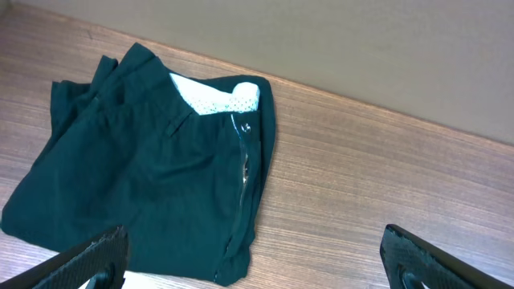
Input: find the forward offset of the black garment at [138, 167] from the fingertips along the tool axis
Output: The black garment at [138, 167]: 20.2 centimetres.
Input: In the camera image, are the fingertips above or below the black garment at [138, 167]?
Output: The fingertips appear below the black garment at [138, 167] in the camera image.
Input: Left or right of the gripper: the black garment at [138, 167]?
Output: For the black garment at [138, 167], it's left.
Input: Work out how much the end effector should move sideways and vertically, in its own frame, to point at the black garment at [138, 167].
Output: Shift 14.5 centimetres to the left and 9.2 centimetres down.
